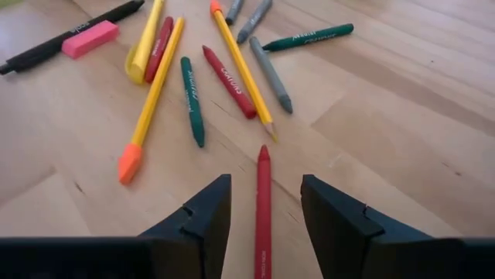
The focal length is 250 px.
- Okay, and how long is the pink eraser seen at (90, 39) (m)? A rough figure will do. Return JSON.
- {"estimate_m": 0.05}
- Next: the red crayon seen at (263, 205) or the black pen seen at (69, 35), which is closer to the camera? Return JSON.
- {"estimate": "red crayon"}
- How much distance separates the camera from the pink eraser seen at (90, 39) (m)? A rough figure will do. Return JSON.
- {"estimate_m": 0.22}
